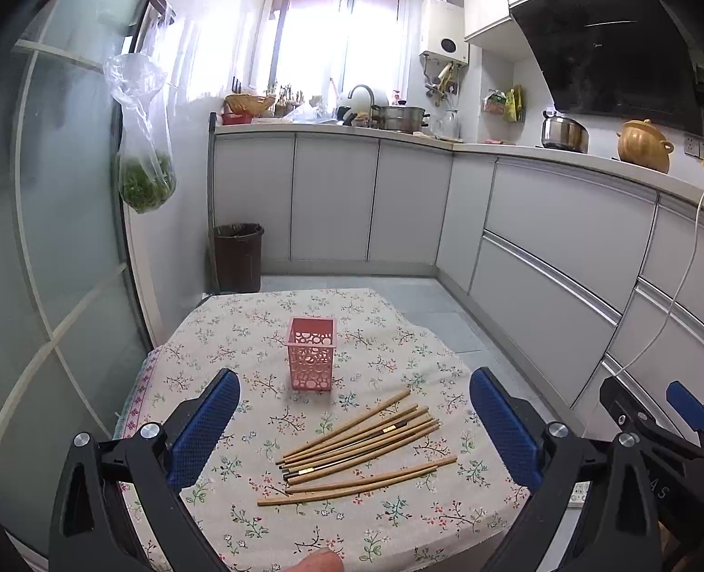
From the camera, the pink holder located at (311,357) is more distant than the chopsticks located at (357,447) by 0.073 m.
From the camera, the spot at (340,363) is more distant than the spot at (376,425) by 0.137 m.
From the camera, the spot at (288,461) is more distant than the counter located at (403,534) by 0.089 m.
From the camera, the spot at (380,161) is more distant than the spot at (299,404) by 0.886 m.
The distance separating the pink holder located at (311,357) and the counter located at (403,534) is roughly 0.292 m.
